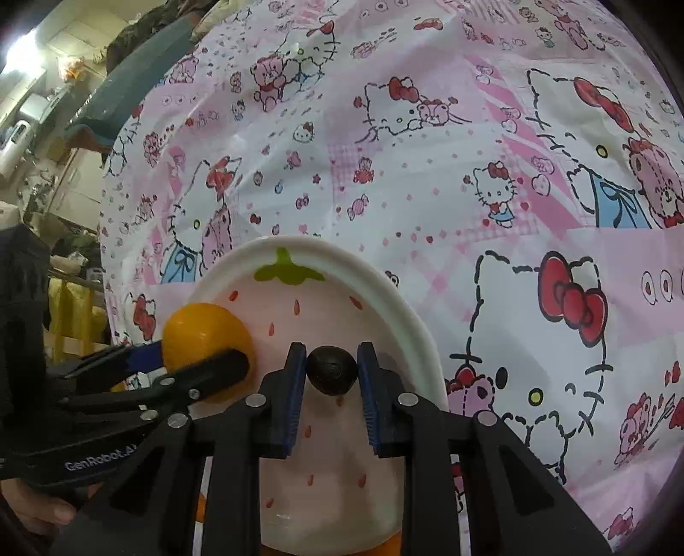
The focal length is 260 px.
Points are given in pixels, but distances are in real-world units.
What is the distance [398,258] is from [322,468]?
0.128 metres

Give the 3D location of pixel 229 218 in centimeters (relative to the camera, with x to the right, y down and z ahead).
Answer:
(-7.8, -5.1, 18.7)

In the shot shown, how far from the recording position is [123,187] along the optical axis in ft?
0.903

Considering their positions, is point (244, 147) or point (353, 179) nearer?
point (353, 179)

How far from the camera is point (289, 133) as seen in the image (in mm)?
170

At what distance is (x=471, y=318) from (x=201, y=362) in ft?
0.426

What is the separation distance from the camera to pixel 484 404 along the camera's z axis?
0.095 meters

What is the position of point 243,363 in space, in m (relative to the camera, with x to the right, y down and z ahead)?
(-0.048, 0.042, 0.133)

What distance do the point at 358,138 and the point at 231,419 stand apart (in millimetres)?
174

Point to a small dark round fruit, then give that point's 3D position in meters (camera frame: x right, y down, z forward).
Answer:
(331, 370), at (0.000, 0.037, 0.110)

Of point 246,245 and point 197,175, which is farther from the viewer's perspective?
point 197,175

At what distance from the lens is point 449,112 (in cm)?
13.6

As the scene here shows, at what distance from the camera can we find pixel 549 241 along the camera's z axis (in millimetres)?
93

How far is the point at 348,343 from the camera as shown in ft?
0.446

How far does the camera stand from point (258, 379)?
0.522 feet

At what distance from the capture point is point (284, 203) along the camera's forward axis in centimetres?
17.2

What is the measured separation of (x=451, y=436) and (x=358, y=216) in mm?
126
